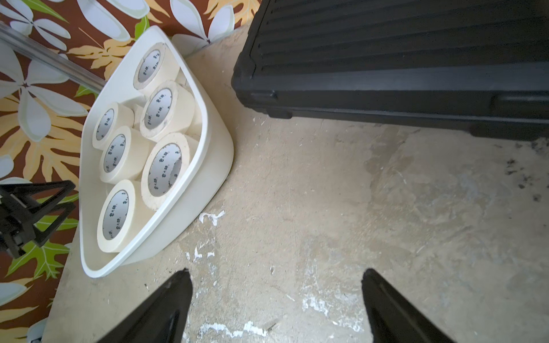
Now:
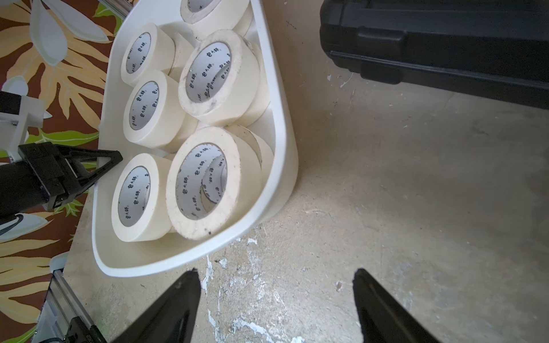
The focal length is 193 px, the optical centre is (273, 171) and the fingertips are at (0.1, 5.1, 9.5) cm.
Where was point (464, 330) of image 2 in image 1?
[347, 276]
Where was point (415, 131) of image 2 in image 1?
[306, 147]
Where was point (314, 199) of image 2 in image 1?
[251, 209]
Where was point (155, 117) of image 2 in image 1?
[124, 155]
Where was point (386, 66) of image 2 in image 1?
[277, 109]
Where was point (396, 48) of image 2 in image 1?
[273, 99]
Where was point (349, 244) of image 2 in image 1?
[276, 236]
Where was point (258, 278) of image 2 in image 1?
[217, 283]
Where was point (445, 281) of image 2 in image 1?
[333, 245]
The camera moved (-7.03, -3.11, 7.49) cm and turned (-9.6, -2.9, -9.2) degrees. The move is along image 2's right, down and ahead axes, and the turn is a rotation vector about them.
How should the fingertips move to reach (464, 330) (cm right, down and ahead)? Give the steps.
In image 1: (347, 276)
Lens distortion: small
With the camera's turn undone = (347, 276) rotated by (9.6, 2.9, 9.2) degrees = (338, 249)
Disparity in x = 338 - 464 = -126 px
Pixels from centre = 338 - 273 = 65 px
Depth = (focal length · move right - pixels from centre · move ahead) / disparity = (193 · (-7.03) - 65 · 7.49) / (-126) = (-1356.79 - 486.85) / (-126) = -1843.64 / (-126) = 14.6 cm
Right of the camera ≈ 14.5 cm
Down from the camera ≈ 11.3 cm
From the fingertips = (right, down, depth) - fingertips = (14.5, 11.3, 14.6) - (0.1, 5.1, 9.5) = (14.4, 6.2, 5.1) cm
If I closed now, would that point be between the fingertips? no
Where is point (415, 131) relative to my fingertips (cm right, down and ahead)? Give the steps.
In image 1: (306, 147)
Lens distortion: small
With the camera's turn undone = (306, 147) rotated by (9.6, 2.9, 9.2) degrees = (324, 120)
Disparity in x = 324 - 415 = -91 px
Pixels from centre = 324 - 273 = 51 px
Depth = (focal length · move right - pixels from centre · move ahead) / disparity = (193 · (-7.03) - 51 · 7.49) / (-91) = (-1356.79 - 381.99) / (-91) = -1738.78 / (-91) = 19.1 cm
Right of the camera ≈ 14.1 cm
Down from the camera ≈ -3.7 cm
From the fingertips = (right, down, depth) - fingertips = (14.1, -3.7, 19.1) - (0.1, 5.1, 9.5) = (14.0, -8.8, 9.6) cm
If I closed now, would that point be between the fingertips? no
